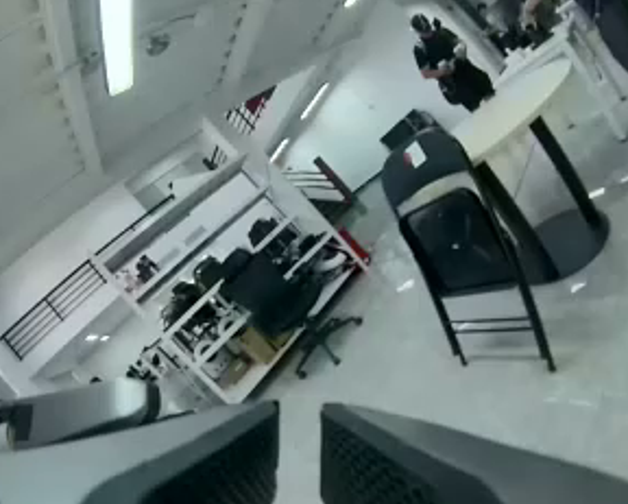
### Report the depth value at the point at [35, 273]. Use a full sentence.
In this image, the depth of the point at [35, 273] is roughly 6851 mm.

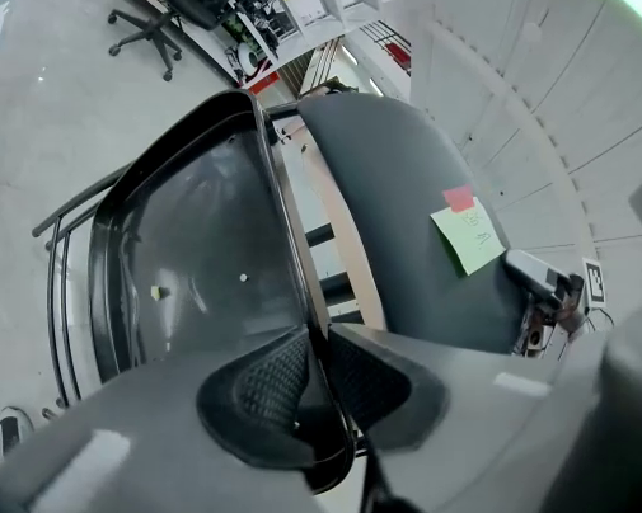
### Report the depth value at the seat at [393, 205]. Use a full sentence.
In this image, the depth of the seat at [393, 205] is roughly 216 mm.

